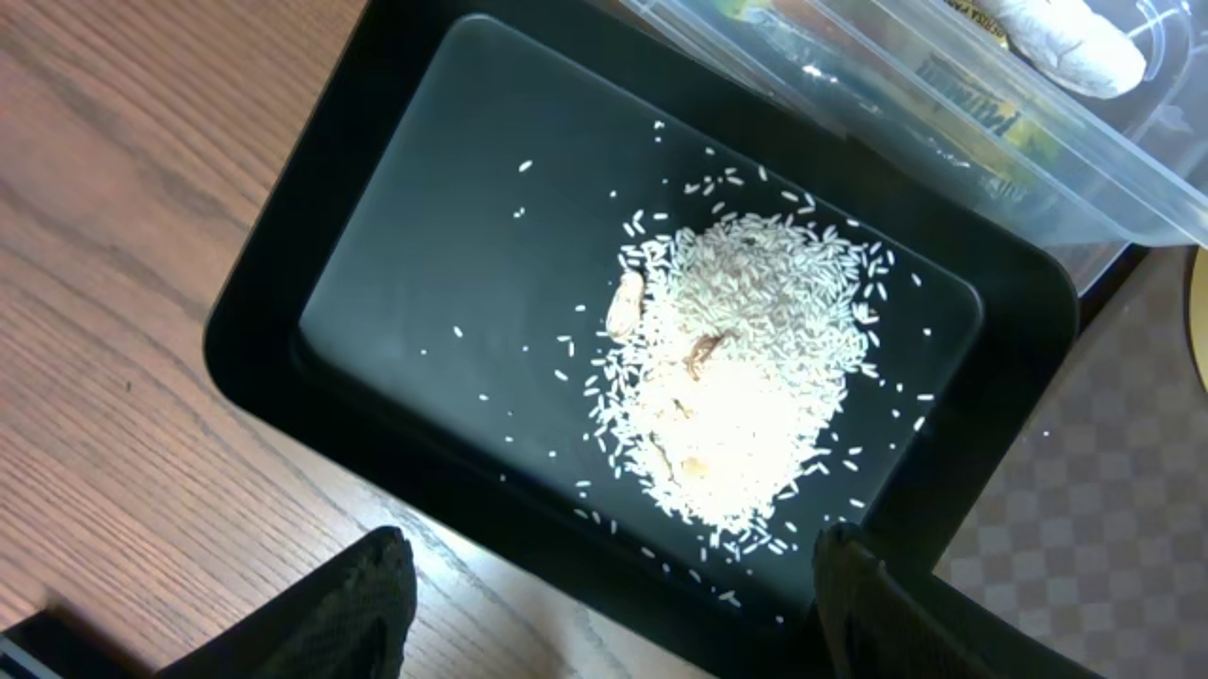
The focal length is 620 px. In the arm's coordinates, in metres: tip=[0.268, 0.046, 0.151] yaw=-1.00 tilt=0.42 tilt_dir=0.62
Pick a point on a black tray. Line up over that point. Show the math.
Black tray: at (336, 355)
Where the gripper would land: (614, 407)
Offset right in the image ≈ -0.118 m
Offset up in the image ≈ 0.020 m
Image right, in the arm's axes = (cos(yaw), sin(yaw)) = (cos(-1.00), sin(-1.00)) = (0.540, -0.841)
Image up, in the arm's axes = (-sin(yaw), cos(yaw)) = (0.841, 0.540)
Move = offset right × image right + offset up × image up = -0.118 × (0.540, -0.841) + 0.020 × (0.841, 0.540) = (-0.047, 0.110) m
New position = tip + move = (0.268, 0.046) + (-0.047, 0.110) = (0.221, 0.156) m
Distance to move = √((-0.047)² + 0.110²) = 0.120 m
Lined up before the move (within 0.02 m)? 0.120 ≥ 0.02, so no
